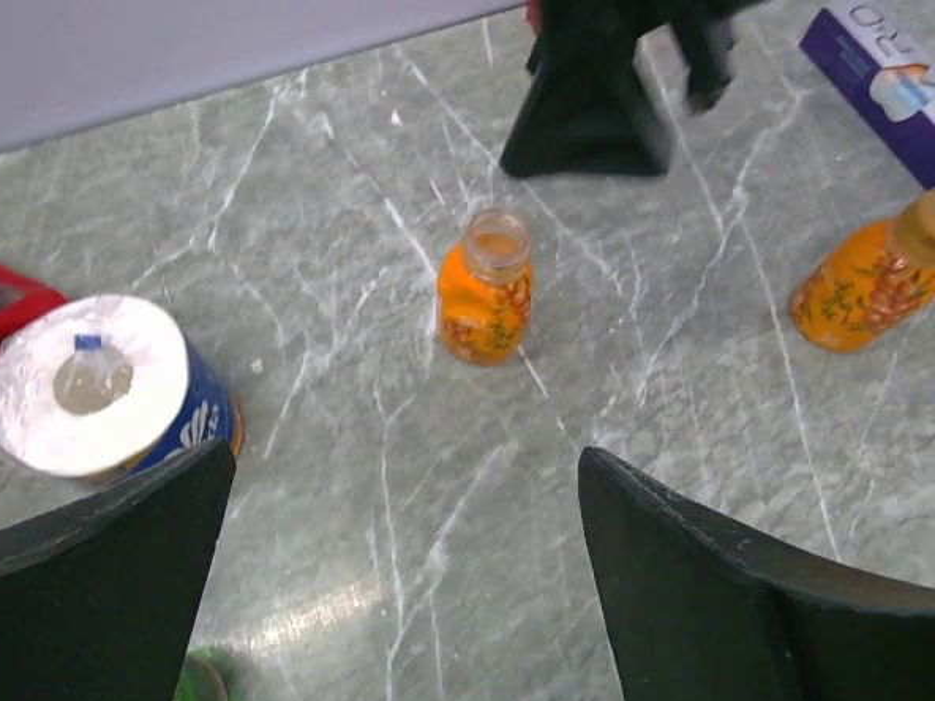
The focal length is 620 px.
Prompt: Which way to the bottle at [874, 283] from the tool tip, left or right?
Response: Right.

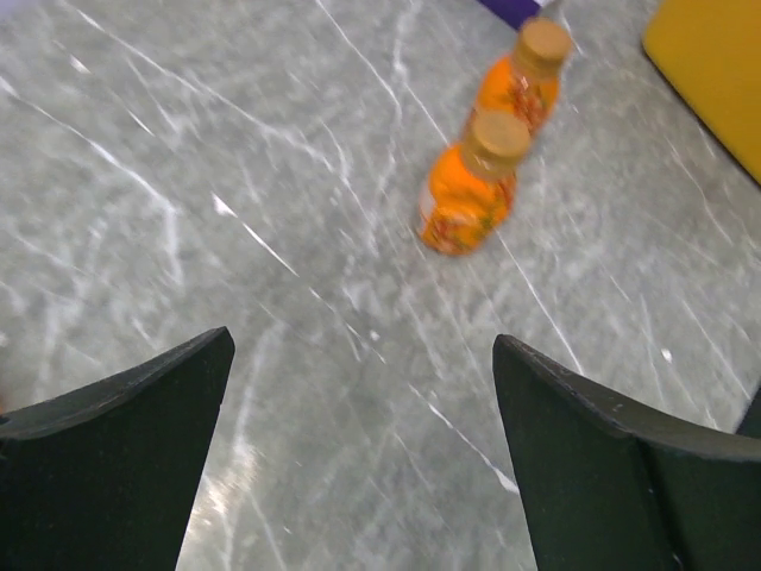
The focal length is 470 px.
Prompt: Which way to the cap at [542, 48] from the tool tip, left or right?
Response: Right.

